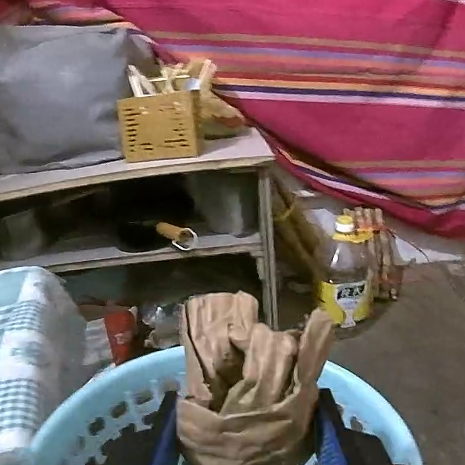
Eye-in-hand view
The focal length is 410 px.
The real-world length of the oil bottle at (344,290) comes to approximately 31.9 centimeters.
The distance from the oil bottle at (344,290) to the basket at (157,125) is 63.0 centimeters.
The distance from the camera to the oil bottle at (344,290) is 106.1 centimeters.
